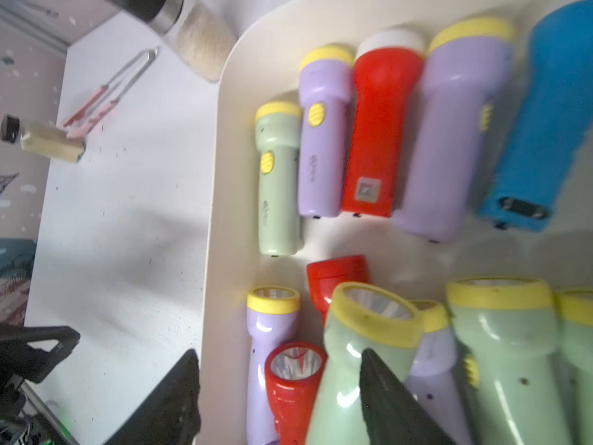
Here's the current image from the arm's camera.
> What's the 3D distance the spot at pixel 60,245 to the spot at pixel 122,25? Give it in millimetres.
I'd say 416 millimetres.
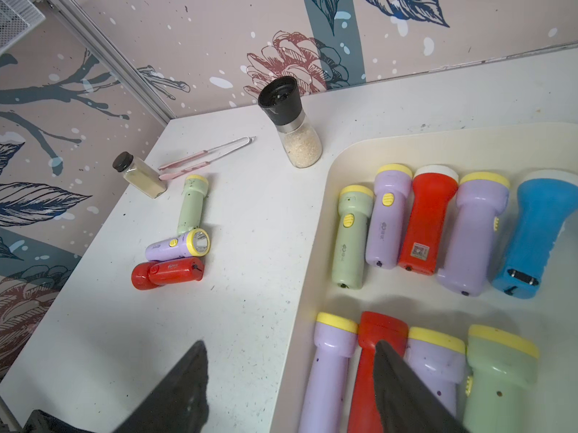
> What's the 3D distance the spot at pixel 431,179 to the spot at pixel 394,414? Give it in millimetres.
I'd say 261 millimetres.
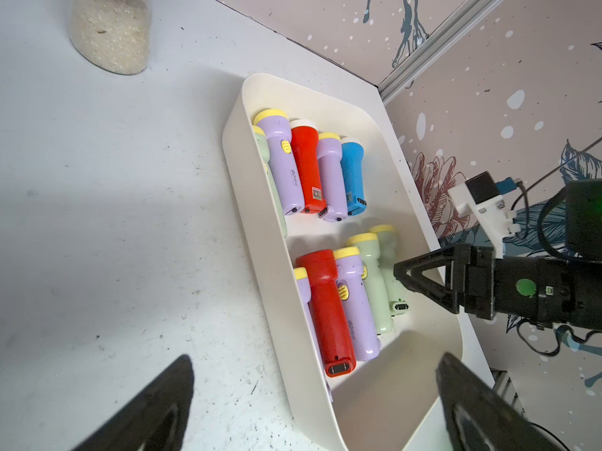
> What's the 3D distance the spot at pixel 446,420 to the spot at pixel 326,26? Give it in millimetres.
I'd say 631 millimetres.
